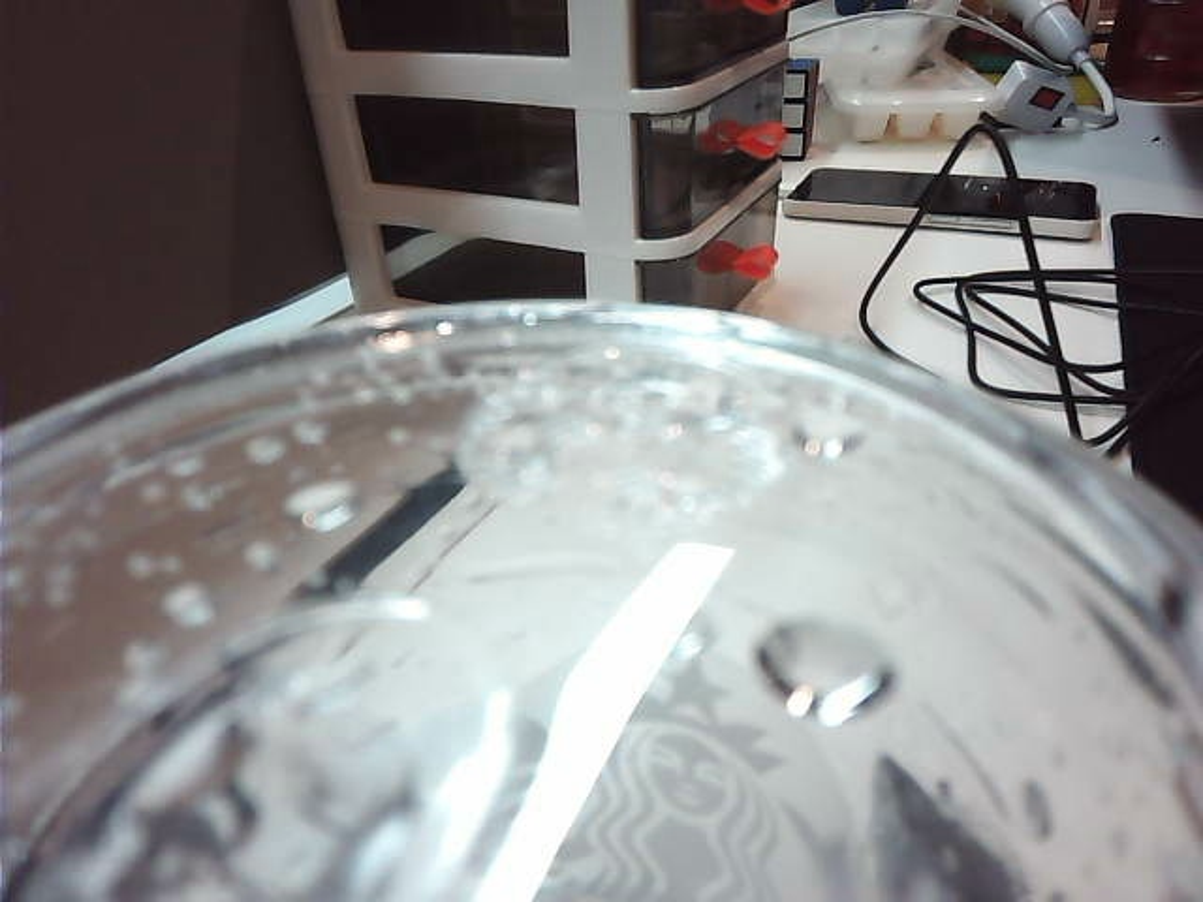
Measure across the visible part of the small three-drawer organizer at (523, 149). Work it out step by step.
True size ≈ 18.3 cm
Opposite edges: (324, 155), (777, 155)
Apparent size = 777 - 324 = 453 px
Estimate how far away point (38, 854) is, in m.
0.17
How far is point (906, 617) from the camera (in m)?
0.22
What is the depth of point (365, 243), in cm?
36.9
